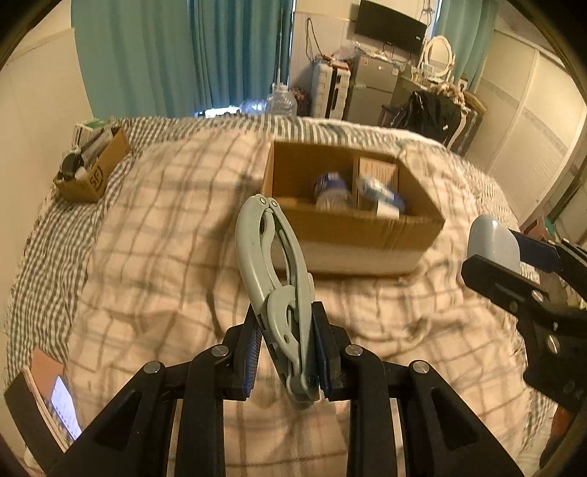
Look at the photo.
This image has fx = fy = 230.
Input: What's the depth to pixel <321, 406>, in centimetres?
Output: 17.2
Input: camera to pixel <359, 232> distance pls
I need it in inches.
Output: 8.7
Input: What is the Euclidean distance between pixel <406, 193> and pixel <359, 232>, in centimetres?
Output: 15.2
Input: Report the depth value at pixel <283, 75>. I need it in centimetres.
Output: 174.8
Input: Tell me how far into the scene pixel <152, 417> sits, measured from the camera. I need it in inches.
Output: 1.7
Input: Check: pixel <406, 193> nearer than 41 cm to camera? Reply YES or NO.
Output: YES
